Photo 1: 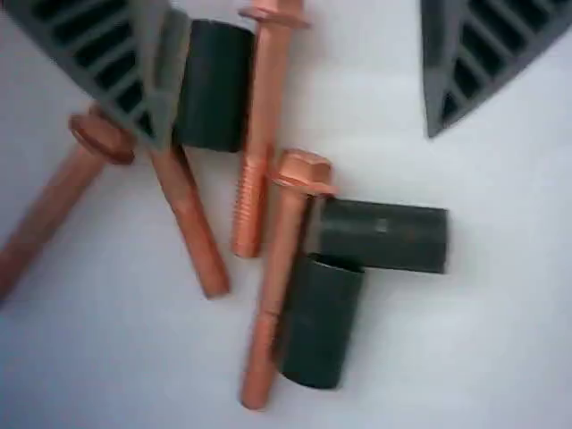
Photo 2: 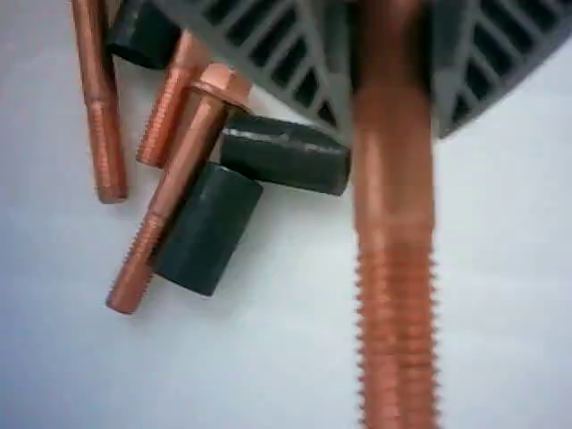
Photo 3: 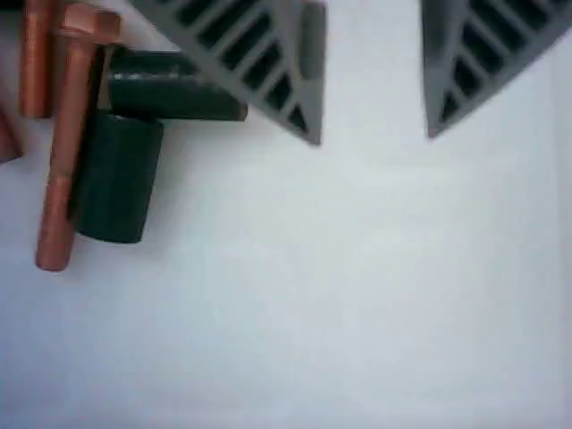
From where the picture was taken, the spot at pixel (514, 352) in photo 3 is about 24 cm away.
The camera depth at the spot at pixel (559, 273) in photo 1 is 24 cm.
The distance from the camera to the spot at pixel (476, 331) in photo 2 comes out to 27 cm.
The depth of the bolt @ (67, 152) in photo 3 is 20 cm.
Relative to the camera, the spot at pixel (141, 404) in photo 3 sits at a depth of 22 cm.
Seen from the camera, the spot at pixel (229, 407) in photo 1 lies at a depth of 23 cm.
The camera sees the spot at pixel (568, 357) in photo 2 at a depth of 28 cm.
